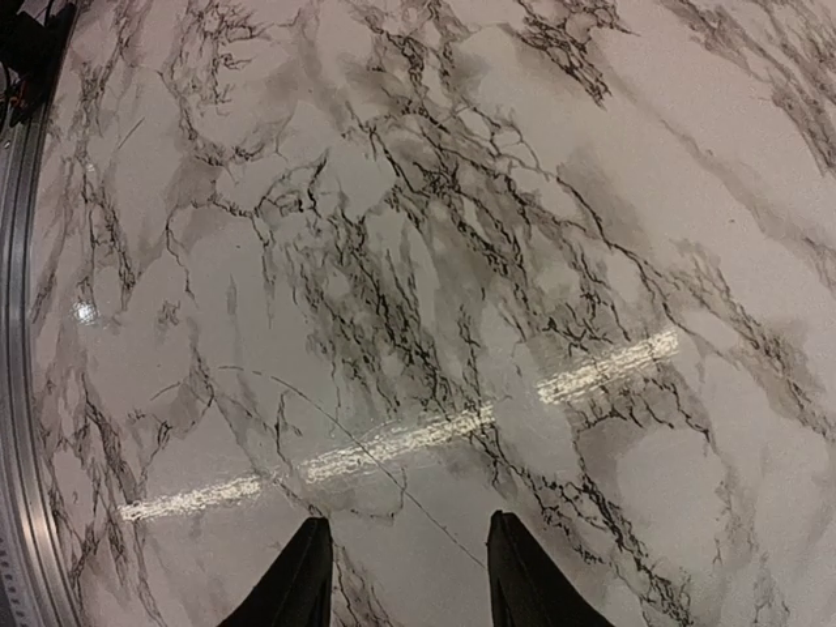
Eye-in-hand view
Along the approach vector, what's the offset from the TCP to the marble? about 11.3cm
What lateral and vertical jog brings the TCP onto the line toward the marble? 0.5cm to the left, 2.2cm up
